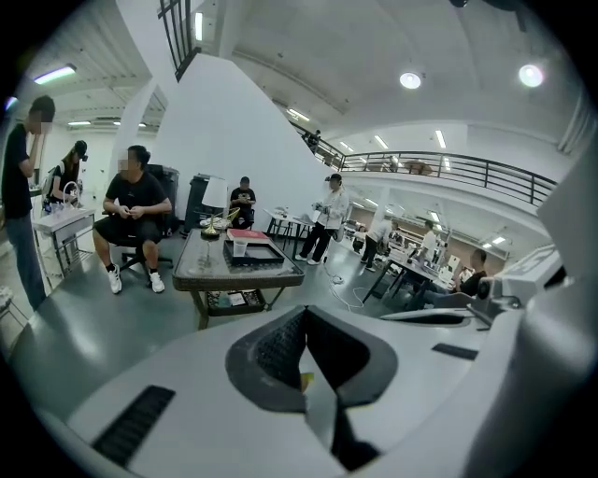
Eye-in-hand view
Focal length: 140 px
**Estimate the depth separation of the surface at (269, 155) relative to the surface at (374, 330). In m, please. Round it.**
2.8 m

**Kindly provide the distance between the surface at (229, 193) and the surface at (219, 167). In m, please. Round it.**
0.6 m

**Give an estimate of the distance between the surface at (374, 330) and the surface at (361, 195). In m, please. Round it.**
5.6 m

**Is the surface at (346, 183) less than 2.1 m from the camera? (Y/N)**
N

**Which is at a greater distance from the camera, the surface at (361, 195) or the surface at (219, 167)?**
The surface at (361, 195)

